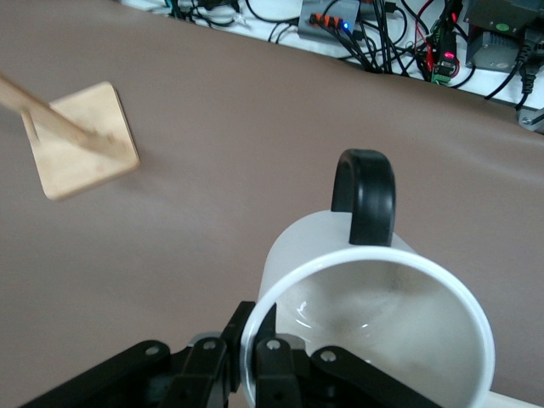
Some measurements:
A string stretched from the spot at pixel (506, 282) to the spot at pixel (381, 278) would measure 421 mm.
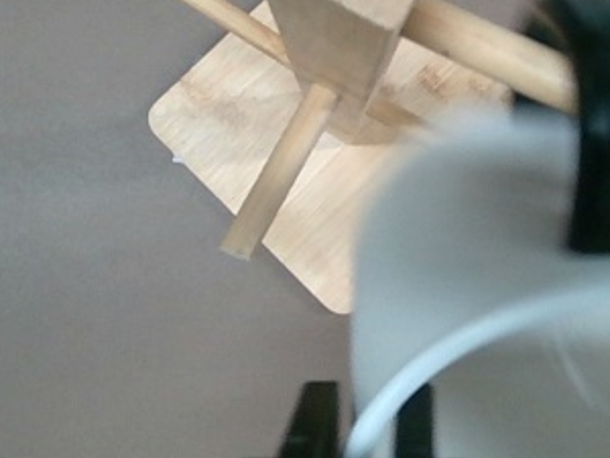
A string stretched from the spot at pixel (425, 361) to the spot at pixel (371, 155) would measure 301 mm.
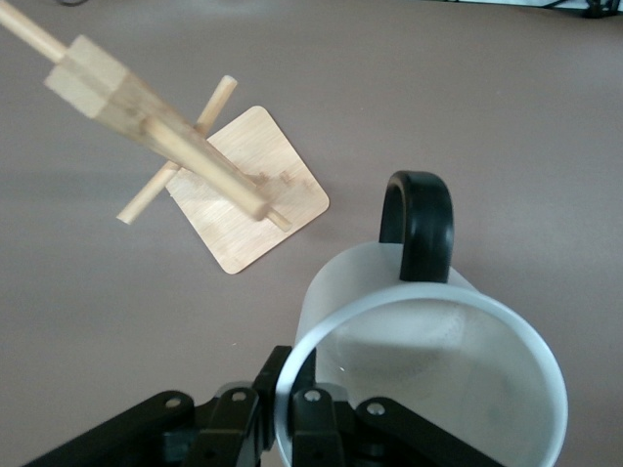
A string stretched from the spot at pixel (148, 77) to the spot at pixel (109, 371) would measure 387 mm.
